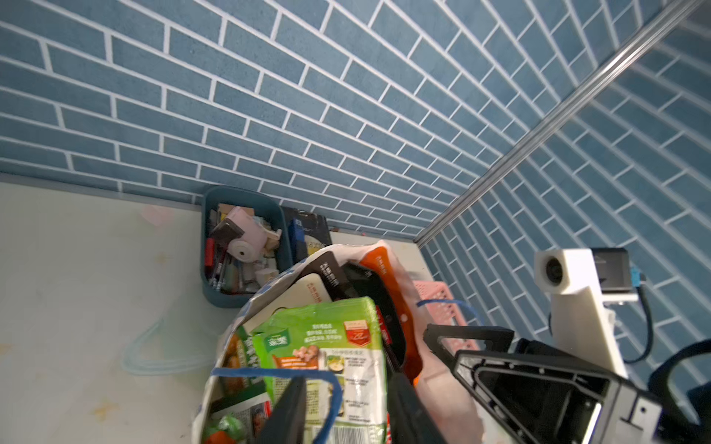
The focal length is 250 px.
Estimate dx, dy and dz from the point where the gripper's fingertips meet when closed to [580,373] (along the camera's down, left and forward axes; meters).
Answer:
(0.026, -0.139, 0.053)

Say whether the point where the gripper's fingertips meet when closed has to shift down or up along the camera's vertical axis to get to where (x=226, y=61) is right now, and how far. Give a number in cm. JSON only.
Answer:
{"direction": "up", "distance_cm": 29.7}

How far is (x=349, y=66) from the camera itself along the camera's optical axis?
428mm

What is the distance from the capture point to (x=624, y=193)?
56.7cm

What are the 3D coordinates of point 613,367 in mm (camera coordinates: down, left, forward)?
(73, -159, 148)

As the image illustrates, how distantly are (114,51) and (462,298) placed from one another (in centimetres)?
97.2

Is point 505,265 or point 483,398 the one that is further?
point 505,265

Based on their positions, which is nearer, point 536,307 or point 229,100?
point 229,100

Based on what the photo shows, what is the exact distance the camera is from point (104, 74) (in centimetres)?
34.8

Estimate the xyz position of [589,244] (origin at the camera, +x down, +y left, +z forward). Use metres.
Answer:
(0.017, -0.591, 0.607)

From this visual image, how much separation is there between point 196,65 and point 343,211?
460mm

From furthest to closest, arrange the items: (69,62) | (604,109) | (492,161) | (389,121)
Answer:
(492,161)
(604,109)
(389,121)
(69,62)

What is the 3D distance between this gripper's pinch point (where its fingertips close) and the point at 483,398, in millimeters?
141

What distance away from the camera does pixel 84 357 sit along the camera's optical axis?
1.077ft

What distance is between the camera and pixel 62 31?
0.306 m

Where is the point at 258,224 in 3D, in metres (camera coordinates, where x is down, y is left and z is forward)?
(-0.022, 0.179, 0.495)

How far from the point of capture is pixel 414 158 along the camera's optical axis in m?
0.661

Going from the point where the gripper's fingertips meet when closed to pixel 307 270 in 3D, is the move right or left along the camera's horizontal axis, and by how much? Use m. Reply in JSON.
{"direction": "left", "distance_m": 0.039}

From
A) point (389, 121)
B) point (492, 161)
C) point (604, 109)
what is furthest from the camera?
point (492, 161)

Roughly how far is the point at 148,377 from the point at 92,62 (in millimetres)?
411

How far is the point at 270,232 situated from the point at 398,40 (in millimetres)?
406

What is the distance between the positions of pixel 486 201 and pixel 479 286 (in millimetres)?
261

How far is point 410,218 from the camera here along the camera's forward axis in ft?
2.893

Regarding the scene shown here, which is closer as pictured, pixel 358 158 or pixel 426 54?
pixel 426 54

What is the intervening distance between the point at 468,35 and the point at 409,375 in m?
0.541

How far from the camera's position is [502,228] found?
0.762 metres

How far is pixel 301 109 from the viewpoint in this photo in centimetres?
46.2
